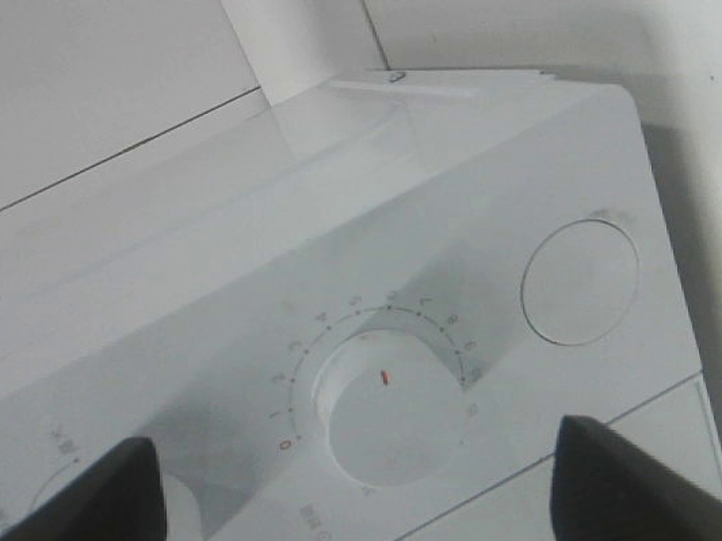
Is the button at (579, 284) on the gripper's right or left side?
right
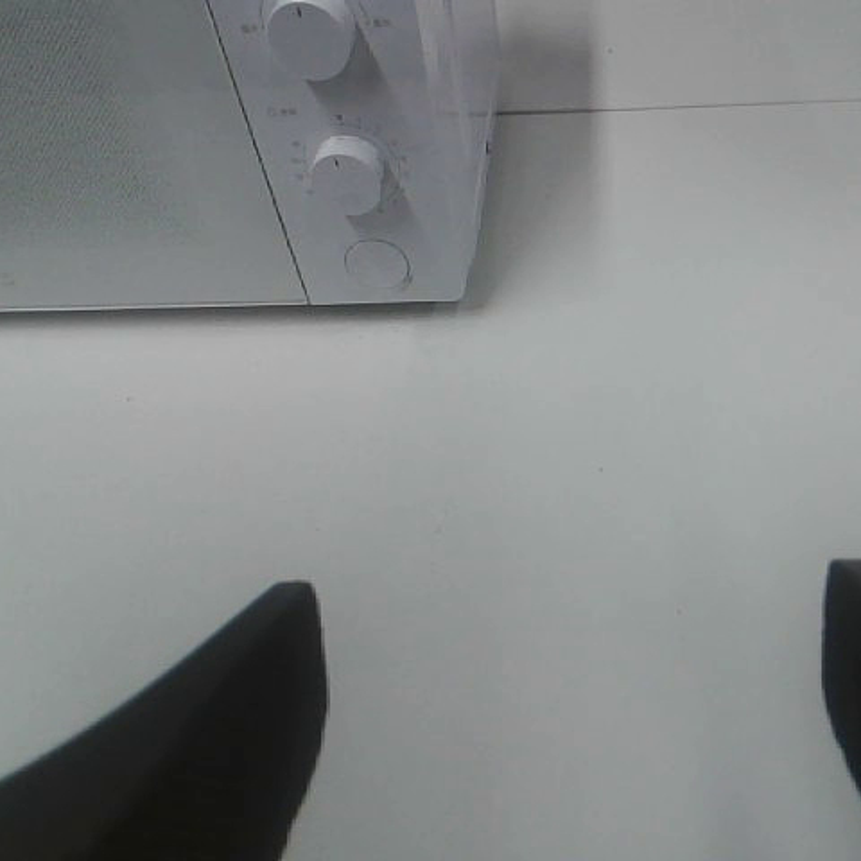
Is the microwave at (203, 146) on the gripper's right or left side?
left
